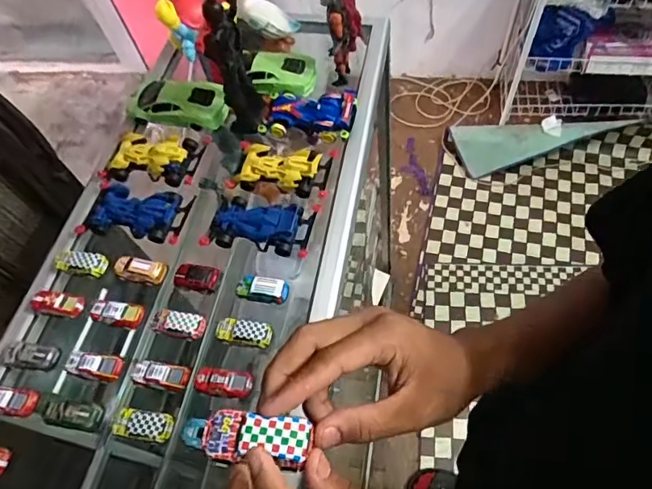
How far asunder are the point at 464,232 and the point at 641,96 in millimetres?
928

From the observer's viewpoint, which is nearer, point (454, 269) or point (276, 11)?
point (276, 11)

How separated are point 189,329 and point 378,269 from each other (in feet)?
3.634

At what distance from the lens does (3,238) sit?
98.6 centimetres

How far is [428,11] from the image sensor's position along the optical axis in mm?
2209

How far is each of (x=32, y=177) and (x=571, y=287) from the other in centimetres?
91.7

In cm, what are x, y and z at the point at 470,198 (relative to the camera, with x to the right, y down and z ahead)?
(62.1, -19.7, 200.0)

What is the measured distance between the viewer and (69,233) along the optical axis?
0.707 m

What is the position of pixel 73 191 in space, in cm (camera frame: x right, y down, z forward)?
(-48.6, -10.4, 101.3)

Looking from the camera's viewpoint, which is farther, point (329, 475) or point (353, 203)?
point (353, 203)

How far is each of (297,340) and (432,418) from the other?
99 millimetres

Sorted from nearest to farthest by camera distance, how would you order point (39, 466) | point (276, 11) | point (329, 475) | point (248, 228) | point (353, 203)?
point (329, 475), point (248, 228), point (276, 11), point (39, 466), point (353, 203)

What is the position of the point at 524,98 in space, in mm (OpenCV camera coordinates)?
(885, -648, 2060)

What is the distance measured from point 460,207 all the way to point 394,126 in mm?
567

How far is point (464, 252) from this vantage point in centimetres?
184.9

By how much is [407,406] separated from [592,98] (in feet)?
6.644

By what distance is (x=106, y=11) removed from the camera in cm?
240.6

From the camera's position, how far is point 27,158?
900 mm

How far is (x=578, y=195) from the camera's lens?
1900 mm

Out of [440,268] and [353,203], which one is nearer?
[353,203]

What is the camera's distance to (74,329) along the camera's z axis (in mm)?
653

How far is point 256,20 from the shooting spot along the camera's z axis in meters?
0.835

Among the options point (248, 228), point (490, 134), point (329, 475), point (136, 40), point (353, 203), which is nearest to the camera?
point (329, 475)
